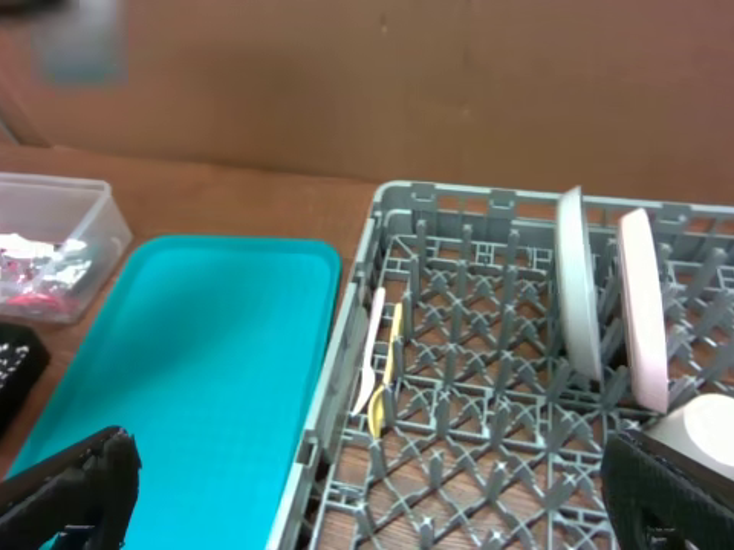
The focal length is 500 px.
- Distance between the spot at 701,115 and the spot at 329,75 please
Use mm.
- My estimate is 447 millimeters.
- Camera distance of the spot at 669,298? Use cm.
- 53.2 centimeters, roughly.
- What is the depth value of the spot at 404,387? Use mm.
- About 536 millimeters.
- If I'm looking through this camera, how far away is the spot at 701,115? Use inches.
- Roughly 22.0 inches.
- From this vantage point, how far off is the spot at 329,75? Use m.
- Roughly 0.654 meters from the viewpoint.
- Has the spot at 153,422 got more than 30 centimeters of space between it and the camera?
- yes
